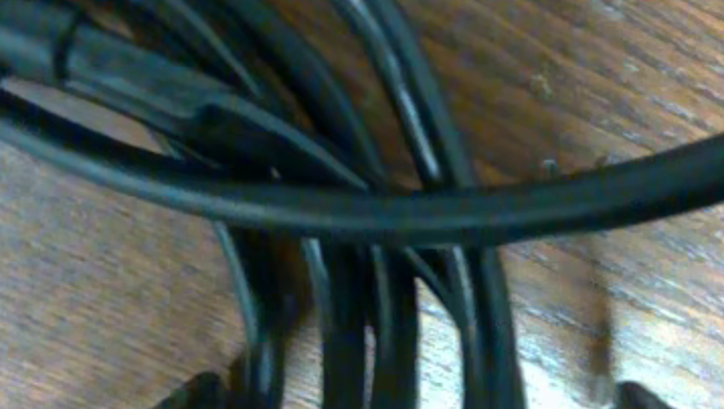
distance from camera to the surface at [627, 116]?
Approximately 87 millimeters.
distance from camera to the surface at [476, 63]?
Approximately 86 millimeters.
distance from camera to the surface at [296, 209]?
Approximately 72 millimeters.
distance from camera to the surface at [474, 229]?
Approximately 65 millimeters.
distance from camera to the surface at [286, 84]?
Approximately 80 millimeters.
